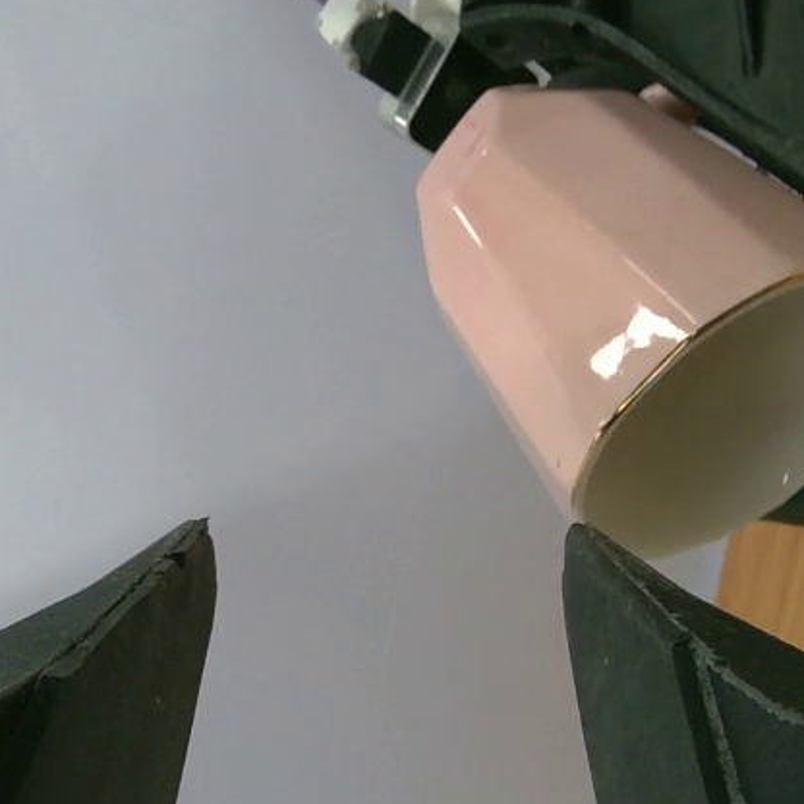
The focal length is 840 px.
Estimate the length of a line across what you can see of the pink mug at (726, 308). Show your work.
Actual size ≈ 8.9 cm
Edge pixels: (698, 133), (761, 517)
Size in pixels = √((761 − 698)² + (517 − 133)²) = 389 px
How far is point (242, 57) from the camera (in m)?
0.604
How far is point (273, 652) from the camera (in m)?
0.653
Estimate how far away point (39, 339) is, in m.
0.628
